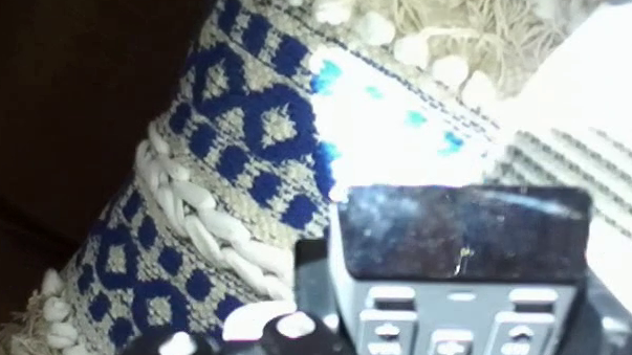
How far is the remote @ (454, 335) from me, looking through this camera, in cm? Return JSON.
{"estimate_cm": 14.7}
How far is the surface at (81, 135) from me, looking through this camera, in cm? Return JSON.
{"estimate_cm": 53.1}
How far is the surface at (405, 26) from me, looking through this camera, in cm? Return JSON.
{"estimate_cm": 35.7}
